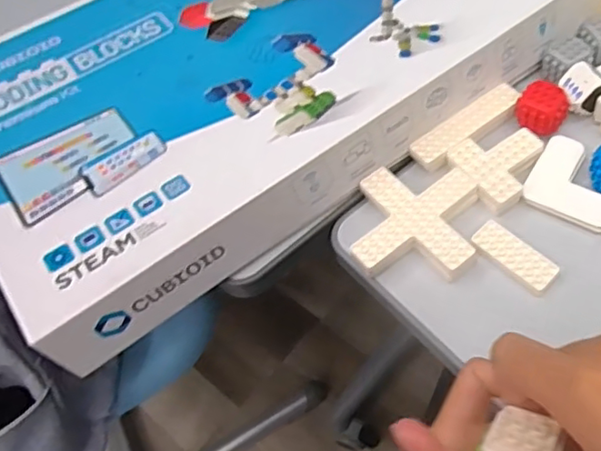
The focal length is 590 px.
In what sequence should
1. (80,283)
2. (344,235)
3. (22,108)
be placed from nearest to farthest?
(80,283) < (344,235) < (22,108)

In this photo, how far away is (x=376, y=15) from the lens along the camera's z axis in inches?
18.99

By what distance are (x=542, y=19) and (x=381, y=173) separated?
0.607 feet

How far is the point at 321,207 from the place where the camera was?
0.44 m

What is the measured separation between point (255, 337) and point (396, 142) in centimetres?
68.3

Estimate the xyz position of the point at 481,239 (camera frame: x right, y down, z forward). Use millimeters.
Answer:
(131, 10, 406)

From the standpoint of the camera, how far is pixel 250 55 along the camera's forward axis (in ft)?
1.61

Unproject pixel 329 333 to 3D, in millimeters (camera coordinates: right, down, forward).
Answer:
(59, 190, 1057)

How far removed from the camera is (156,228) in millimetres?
410

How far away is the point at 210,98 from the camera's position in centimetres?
46.9

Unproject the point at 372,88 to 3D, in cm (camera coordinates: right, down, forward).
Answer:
(5.5, -10.1, 43.2)

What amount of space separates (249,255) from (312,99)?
0.12 meters

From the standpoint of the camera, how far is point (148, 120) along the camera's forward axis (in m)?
0.47

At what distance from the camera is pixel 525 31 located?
0.44m

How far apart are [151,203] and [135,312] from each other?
71 mm

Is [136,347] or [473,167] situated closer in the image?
[473,167]

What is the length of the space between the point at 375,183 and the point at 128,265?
174 mm

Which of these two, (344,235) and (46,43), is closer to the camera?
(344,235)

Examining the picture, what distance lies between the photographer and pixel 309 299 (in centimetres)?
108.4

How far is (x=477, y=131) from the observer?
44.4 cm

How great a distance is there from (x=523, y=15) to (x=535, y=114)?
0.08 m

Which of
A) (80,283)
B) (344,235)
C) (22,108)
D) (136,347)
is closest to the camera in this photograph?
(80,283)
